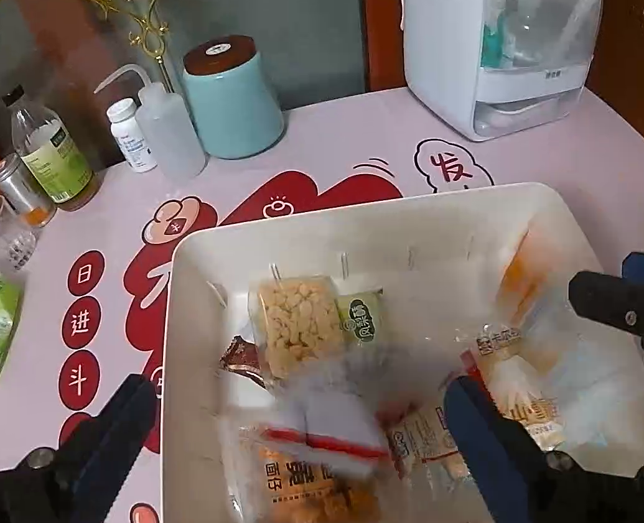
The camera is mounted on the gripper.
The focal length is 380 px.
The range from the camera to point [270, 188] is 41.6 cm.
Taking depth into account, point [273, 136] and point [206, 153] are 9.0 cm apart.
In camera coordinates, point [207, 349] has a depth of 28.0 cm.
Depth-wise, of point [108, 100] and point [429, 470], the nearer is point [429, 470].
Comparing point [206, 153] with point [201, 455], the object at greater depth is point [206, 153].
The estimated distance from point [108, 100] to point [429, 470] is 56.2 cm.
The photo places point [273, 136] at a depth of 45.0 cm.
